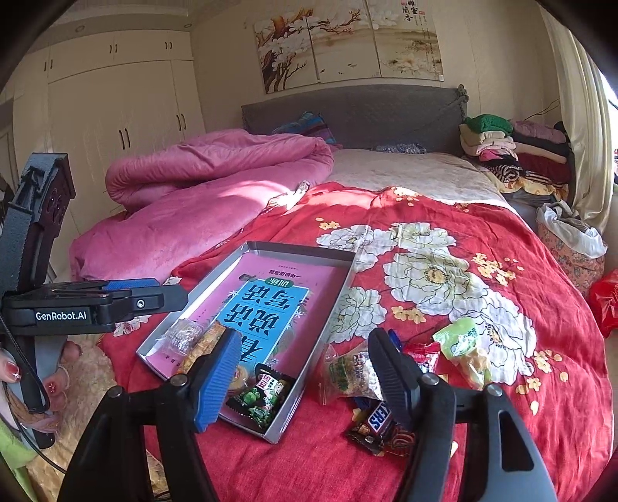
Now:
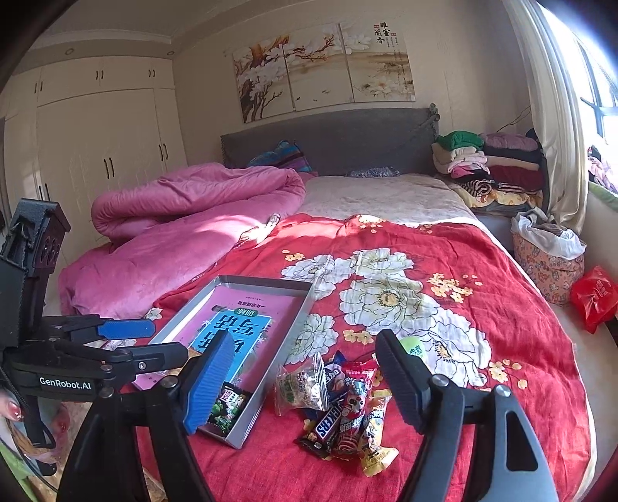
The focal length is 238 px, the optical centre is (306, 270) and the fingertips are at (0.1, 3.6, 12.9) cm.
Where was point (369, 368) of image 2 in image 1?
[433, 351]
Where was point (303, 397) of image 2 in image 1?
[360, 384]
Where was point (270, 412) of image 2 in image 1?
[313, 400]
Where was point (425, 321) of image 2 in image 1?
[476, 301]
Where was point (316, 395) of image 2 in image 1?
[375, 382]
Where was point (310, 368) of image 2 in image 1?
[367, 350]
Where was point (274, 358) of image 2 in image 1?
[320, 336]
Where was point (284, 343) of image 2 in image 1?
[330, 318]
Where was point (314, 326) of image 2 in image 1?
[359, 300]
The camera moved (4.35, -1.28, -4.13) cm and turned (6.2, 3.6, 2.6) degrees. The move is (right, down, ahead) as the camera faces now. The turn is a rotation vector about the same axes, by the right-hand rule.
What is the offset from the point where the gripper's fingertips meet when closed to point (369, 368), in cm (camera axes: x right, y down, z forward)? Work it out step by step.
Match in image 1: (433, 351)
Lens distortion: too large to triangulate
Depth by eye ≈ 22.9 cm
Right of the camera ≈ 6.7 cm
Down from the camera ≈ 10.4 cm
From the fingertips = (right, down, depth) - fingertips = (6.7, 10.4, 22.9) - (0.1, 3.6, 12.9) = (6.6, 6.8, 10.0) cm
Is that point where the fingertips would close? no
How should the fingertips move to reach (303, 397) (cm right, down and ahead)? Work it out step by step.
Match in image 1: (360, 384)
Lens distortion: too large to triangulate
Depth by eye ≈ 22.0 cm
Right of the camera ≈ -0.3 cm
Down from the camera ≈ 13.1 cm
From the fingertips = (right, down, depth) - fingertips = (-0.3, 13.1, 22.0) - (0.1, 3.6, 12.9) = (-0.4, 9.5, 9.1) cm
Is that point where the fingertips would close? no
